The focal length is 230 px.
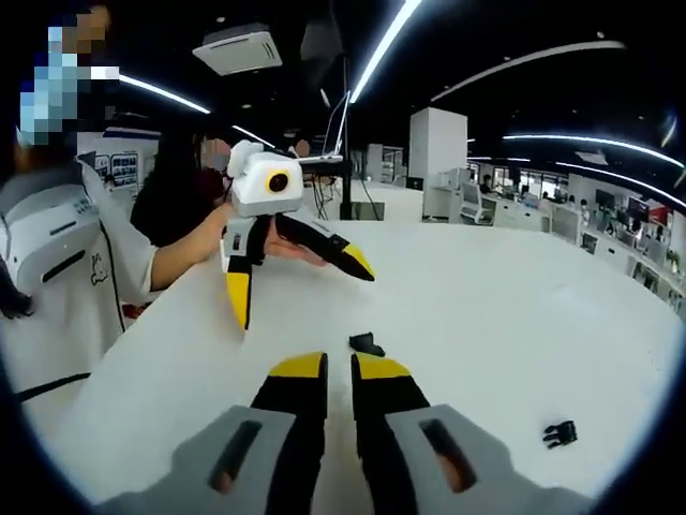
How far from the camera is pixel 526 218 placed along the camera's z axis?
1896 mm

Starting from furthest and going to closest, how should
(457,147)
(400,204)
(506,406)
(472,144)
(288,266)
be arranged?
1. (472,144)
2. (457,147)
3. (400,204)
4. (288,266)
5. (506,406)

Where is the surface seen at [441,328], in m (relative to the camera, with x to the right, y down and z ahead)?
(0.093, 0.067, 0.189)

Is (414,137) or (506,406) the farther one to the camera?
(414,137)

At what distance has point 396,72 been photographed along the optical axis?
2.78 metres

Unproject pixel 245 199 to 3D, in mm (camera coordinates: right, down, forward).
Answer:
(-99, -61, 216)

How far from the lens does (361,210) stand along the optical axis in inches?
80.85

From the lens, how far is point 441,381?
0.13 m

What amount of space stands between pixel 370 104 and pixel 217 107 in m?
3.45

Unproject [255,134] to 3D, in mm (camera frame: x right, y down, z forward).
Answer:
(-2183, -3124, 4872)

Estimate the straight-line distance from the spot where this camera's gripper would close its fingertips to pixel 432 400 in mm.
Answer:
63

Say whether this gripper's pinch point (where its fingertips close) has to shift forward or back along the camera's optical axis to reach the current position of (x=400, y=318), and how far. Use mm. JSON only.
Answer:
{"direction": "forward", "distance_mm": 81}

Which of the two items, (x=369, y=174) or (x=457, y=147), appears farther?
(x=369, y=174)

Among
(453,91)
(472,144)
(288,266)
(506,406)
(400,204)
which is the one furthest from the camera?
(472,144)

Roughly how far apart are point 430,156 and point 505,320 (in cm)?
481.2

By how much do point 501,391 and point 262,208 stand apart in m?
0.28

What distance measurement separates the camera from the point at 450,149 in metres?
4.06

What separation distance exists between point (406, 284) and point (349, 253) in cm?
8.3

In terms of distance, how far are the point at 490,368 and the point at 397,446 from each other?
0.14 m

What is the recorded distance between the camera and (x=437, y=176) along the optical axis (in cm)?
418.0

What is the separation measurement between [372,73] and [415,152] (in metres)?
2.35

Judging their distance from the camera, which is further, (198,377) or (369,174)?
(369,174)

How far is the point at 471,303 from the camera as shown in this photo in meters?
0.23

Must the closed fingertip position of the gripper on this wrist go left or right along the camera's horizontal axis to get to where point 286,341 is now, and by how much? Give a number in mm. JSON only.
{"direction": "left", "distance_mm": 56}

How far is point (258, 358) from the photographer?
0.15m

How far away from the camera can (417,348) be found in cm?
16.8

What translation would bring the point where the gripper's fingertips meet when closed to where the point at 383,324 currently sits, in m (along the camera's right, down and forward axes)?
(0.027, 0.007, 0.073)
